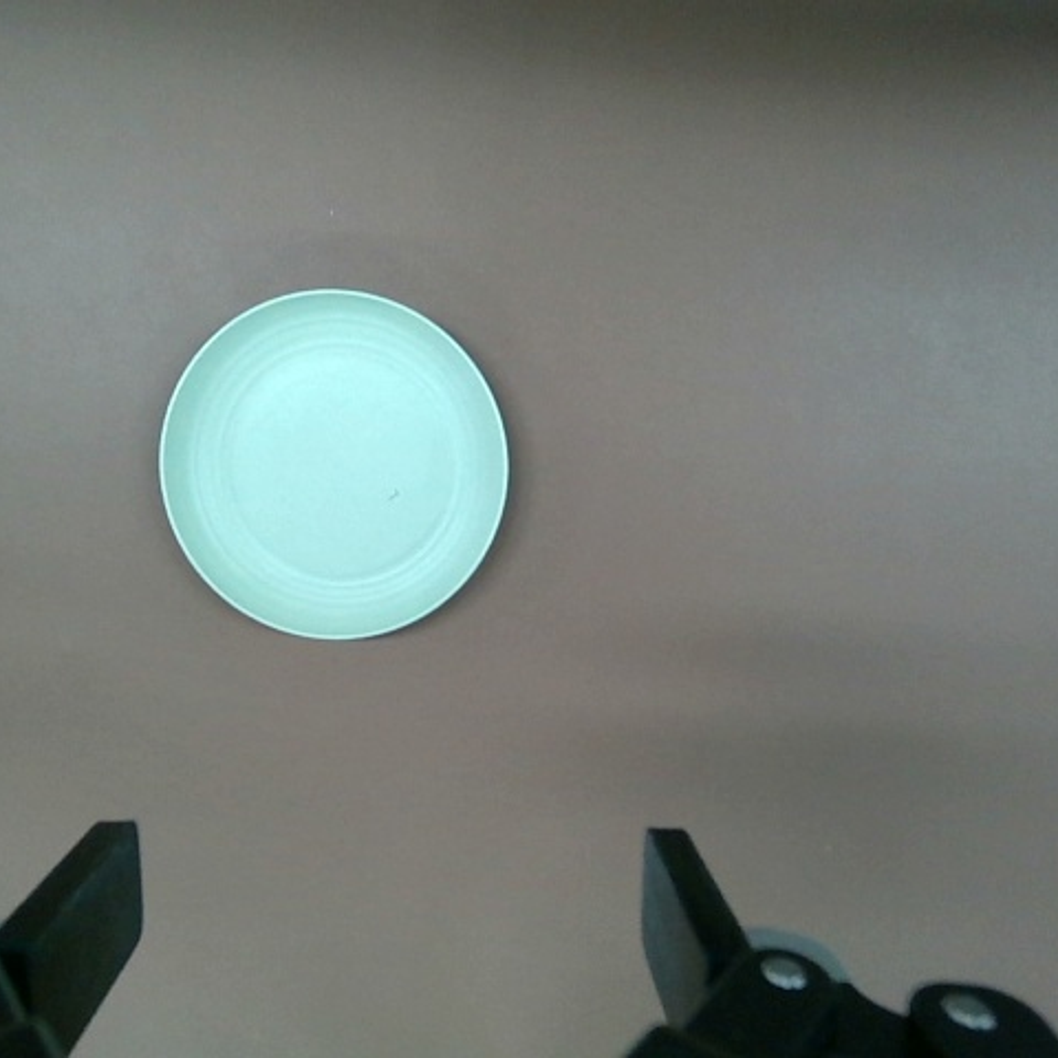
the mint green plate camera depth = 574 millimetres.
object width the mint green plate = 228 millimetres.
